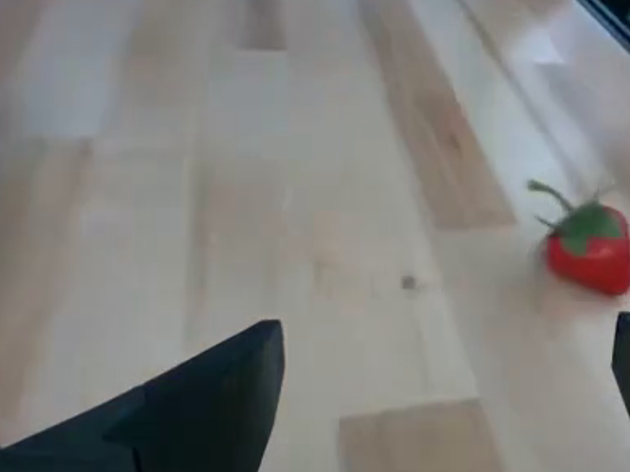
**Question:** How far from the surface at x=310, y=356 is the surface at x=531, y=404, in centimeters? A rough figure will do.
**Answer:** About 7 cm.

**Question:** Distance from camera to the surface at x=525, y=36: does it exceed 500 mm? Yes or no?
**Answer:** No

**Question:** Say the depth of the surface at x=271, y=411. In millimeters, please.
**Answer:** The surface at x=271, y=411 sits about 100 mm away.

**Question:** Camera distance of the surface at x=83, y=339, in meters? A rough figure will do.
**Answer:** It's roughly 0.18 m from the lens.

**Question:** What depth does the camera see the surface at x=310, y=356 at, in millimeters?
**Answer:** About 174 mm from the camera.

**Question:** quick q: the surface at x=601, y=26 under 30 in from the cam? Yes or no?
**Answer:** Yes

